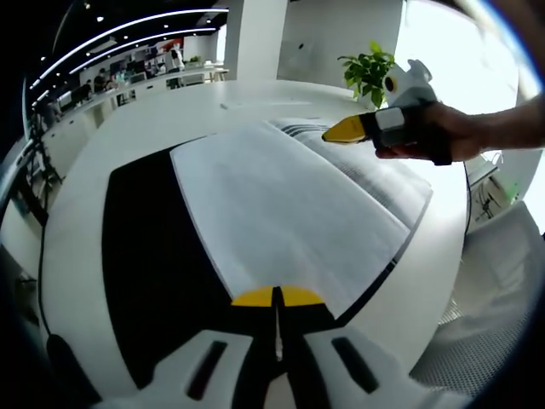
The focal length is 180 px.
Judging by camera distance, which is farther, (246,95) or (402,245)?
(246,95)

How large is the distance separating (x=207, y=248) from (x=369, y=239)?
0.150 meters

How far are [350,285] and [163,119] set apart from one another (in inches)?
19.49

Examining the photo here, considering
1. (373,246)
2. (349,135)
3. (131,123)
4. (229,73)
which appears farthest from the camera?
(229,73)

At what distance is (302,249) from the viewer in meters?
0.147

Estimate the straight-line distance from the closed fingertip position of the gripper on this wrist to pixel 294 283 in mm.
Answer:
14

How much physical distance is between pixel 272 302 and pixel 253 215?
9.2 centimetres

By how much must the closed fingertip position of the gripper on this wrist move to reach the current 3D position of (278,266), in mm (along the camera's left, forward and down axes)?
(1, 19, -10)

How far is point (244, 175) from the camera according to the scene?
208mm

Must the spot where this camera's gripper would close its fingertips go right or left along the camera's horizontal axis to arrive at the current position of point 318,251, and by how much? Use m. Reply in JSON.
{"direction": "right", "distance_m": 0.033}

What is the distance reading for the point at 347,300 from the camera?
0.385ft

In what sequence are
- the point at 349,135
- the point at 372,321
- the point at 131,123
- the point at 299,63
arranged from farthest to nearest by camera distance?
the point at 299,63 → the point at 131,123 → the point at 349,135 → the point at 372,321

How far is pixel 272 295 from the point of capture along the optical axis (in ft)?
0.324

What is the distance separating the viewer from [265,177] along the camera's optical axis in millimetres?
207

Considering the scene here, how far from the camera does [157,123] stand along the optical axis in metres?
0.329

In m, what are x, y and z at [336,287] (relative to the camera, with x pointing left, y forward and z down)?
(-0.048, 0.125, 0.065)

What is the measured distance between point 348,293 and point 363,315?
2.4 centimetres

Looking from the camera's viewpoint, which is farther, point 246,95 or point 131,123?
point 246,95

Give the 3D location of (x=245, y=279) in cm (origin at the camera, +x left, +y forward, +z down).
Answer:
(2.3, 12.4, 5.6)

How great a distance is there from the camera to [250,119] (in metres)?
0.352

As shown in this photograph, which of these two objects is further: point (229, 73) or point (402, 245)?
point (229, 73)

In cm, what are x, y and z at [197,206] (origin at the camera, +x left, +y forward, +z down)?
(8.0, 16.9, 0.2)

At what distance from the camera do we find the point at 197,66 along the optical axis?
2867mm

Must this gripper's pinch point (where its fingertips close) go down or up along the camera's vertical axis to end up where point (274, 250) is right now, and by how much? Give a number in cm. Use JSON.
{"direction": "up", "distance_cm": 2.0}

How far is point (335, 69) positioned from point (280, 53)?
1352 mm

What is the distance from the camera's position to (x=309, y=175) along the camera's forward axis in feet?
0.705

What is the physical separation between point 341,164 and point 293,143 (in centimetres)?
7.9
